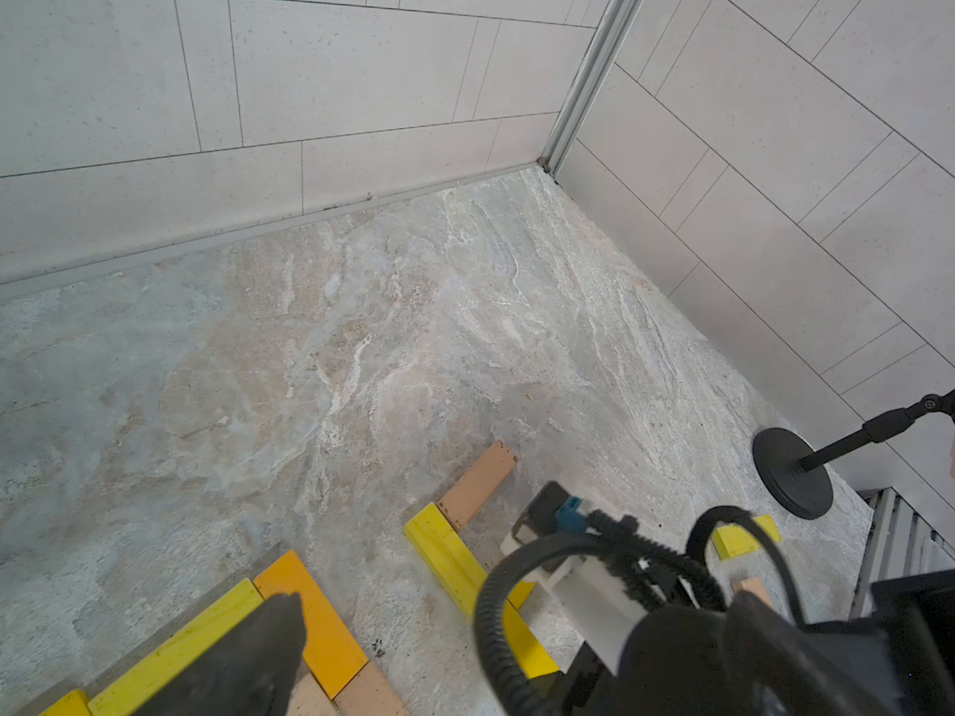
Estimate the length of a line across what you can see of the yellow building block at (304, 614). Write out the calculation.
True size ≈ 8.8 cm
Endpoints: (271, 564), (349, 680)
Apparent size = √((349 − 271)² + (680 − 564)²) = 140 px
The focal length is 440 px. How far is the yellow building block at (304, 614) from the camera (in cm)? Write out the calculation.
Distance = focal length × true size ÷ apparent size = 440 × 8.8 ÷ 140 = 27.7 cm
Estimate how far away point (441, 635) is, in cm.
33.2
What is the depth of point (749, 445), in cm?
58.4
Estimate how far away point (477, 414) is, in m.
0.448
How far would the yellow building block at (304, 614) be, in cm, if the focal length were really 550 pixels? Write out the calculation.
Distance = focal length × true size ÷ apparent size = 550 × 8.8 ÷ 140 = 34.6 cm
